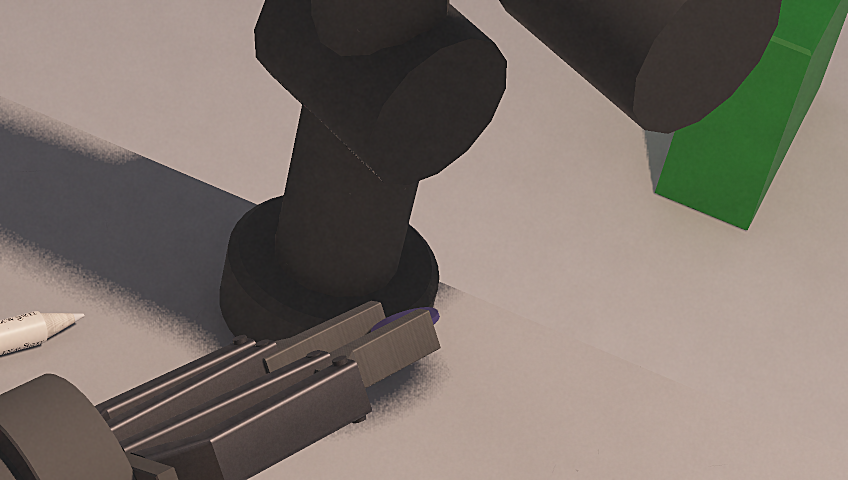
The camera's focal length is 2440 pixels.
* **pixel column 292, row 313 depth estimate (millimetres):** 1007
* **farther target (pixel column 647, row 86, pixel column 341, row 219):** pixel column 341, row 219
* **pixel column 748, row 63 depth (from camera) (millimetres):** 864
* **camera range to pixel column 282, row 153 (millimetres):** 2583
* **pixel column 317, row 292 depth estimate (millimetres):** 1018
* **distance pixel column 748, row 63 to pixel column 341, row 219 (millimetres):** 203
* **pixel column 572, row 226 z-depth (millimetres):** 2584
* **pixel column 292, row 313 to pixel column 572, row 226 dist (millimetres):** 1592
